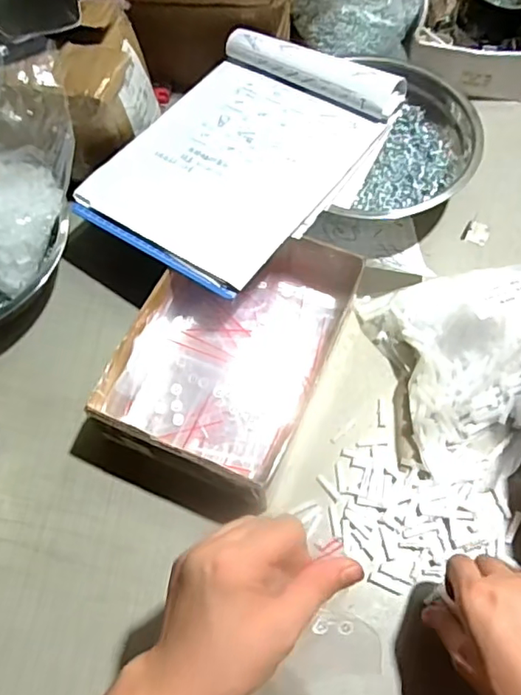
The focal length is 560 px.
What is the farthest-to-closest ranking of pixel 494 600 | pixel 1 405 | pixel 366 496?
1. pixel 1 405
2. pixel 366 496
3. pixel 494 600

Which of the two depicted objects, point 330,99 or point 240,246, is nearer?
point 240,246

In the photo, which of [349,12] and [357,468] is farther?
[349,12]

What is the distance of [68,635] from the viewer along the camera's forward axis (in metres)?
0.462

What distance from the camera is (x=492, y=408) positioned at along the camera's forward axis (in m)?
0.533

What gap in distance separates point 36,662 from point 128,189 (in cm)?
44.4

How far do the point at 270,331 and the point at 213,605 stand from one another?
30.6 cm

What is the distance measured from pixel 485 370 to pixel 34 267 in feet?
1.519

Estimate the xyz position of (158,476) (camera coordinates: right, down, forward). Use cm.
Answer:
(-9.2, 11.6, 50.1)

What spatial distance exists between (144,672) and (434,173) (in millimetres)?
579

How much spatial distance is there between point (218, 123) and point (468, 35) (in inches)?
16.10

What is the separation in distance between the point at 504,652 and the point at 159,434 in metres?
0.325

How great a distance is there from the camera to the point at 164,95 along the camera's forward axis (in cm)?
75.0

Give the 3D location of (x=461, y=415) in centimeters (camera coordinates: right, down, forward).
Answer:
(19.1, 6.5, 53.0)

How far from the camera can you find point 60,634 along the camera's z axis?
0.464 metres

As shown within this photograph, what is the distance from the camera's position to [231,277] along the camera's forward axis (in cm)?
52.2

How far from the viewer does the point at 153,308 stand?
21.23 inches

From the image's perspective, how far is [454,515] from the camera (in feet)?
1.629

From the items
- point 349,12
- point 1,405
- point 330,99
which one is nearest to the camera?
point 1,405

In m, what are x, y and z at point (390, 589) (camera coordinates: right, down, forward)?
(0.110, 0.205, 0.474)

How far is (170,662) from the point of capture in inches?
11.94

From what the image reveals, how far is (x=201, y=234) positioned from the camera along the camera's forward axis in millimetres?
555
